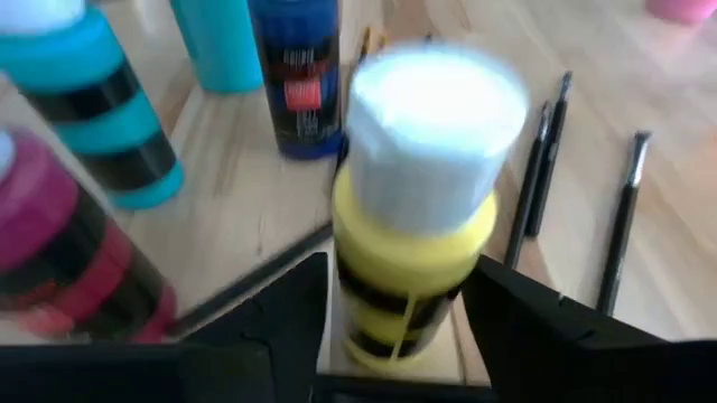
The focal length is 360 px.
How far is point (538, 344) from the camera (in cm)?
6.7
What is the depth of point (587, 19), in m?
0.295
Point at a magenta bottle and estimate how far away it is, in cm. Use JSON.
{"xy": [85, 291], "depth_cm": 9.3}
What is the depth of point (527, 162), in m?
0.188
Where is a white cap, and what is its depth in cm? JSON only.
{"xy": [439, 100], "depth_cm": 5.5}
